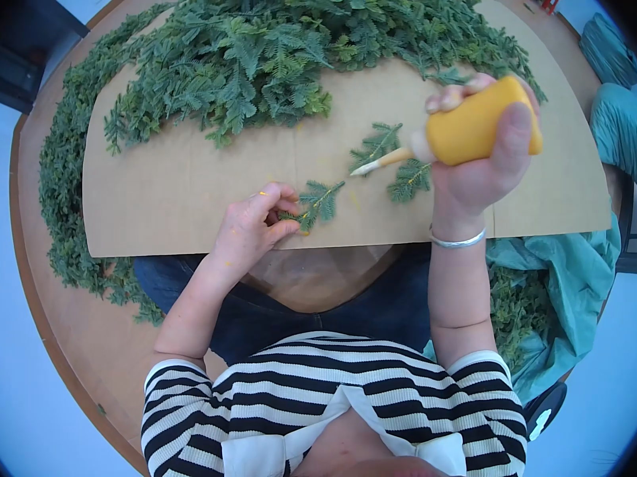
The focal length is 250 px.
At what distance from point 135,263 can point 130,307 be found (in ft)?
0.98

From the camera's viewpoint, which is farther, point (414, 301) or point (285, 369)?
point (414, 301)

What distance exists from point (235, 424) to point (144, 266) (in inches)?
13.76

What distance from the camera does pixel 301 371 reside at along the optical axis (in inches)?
9.27

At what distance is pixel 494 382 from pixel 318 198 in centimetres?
29.3

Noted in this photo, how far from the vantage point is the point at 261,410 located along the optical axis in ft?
0.60

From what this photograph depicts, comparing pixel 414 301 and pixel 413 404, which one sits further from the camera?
pixel 414 301

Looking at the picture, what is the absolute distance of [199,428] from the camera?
0.488ft

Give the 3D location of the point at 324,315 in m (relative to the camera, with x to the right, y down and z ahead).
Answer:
(0.012, 0.146, 0.448)

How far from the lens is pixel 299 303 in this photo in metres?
0.55

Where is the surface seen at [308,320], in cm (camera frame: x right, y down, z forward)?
(-1.7, 15.6, 44.7)

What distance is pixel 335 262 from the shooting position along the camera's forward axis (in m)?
0.56

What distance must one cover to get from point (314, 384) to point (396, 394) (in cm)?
8.7

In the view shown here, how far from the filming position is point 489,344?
0.728 feet

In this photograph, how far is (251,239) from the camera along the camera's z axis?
0.796ft

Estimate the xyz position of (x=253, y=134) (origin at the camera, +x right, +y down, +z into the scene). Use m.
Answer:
(-0.086, -0.139, 0.299)

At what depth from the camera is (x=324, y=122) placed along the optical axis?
0.946ft

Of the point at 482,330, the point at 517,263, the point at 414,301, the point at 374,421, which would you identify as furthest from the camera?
the point at 517,263

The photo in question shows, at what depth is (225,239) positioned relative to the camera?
0.24 meters

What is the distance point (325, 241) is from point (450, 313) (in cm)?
17.9

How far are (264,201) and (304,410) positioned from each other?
21.3 cm

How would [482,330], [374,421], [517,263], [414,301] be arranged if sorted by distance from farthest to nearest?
1. [517,263]
2. [414,301]
3. [482,330]
4. [374,421]
